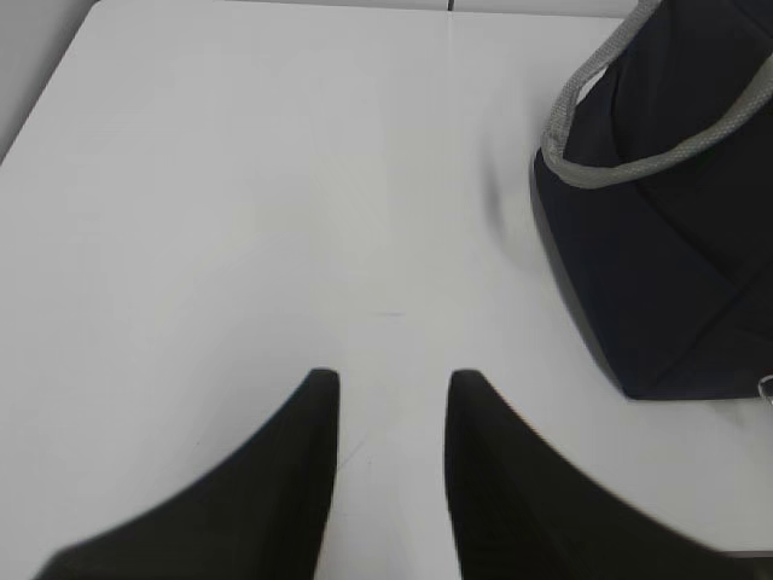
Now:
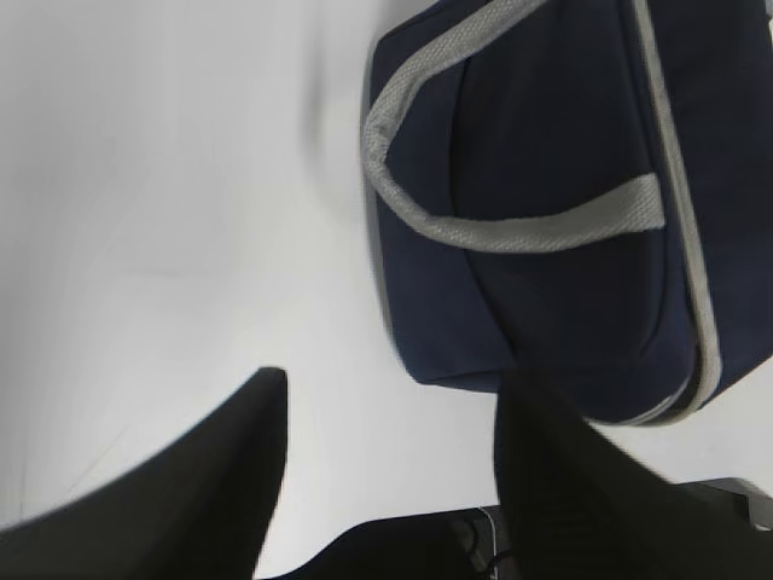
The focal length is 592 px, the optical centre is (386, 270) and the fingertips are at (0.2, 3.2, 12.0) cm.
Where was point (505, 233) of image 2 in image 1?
[681, 146]
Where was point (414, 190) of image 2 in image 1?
[589, 163]
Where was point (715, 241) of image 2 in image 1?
out of view
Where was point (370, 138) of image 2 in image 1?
[546, 143]
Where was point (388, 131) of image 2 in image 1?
[560, 138]
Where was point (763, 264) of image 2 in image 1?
out of view
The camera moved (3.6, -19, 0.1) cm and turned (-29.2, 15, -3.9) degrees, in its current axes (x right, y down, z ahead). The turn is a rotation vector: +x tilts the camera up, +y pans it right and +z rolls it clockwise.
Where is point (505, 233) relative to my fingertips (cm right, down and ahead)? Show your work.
In image 1: (681, 146)
Lens distortion: small
With the camera's turn undone = (681, 146) rotated by (29.2, -15, 3.9) degrees = (574, -187)
Disparity in y = -187 - 233 = -420 px
Pixels from centre = -187 - 270 = -457 px
Depth = (focal length · move down - pixels from centre · move ahead) / disparity = (592 · (-19) - (-457) · 0.1) / (-420) = (-11248 - (-45.7)) / (-420) = -11202.3 / (-420) = 26.7 cm
Right of the camera = (x - centre x) · depth / focal length = (505 - 386) · 26.7 / 592 = 5.4 cm
Down from the camera = (y - centre y) · depth / focal length = (233 - 270) · 26.7 / 592 = -1.7 cm
Offset = (right, down, depth) - fingertips = (5.4, -1.7, 26.7) - (0.2, 3.2, 12.0) = (5.2, -4.9, 14.7) cm
Would the fingertips close on that exact spot? no
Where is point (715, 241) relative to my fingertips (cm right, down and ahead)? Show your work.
In image 1: out of view, so can't triangulate
Depth by eye ≈ 30.4 cm
Right of the camera ≈ 16.7 cm
Down from the camera ≈ -1.5 cm
Offset = (right, down, depth) - fingertips = (16.7, -1.5, 30.4) - (0.2, 3.2, 12.0) = (16.5, -4.7, 18.4) cm
Would the fingertips close on that exact spot? no
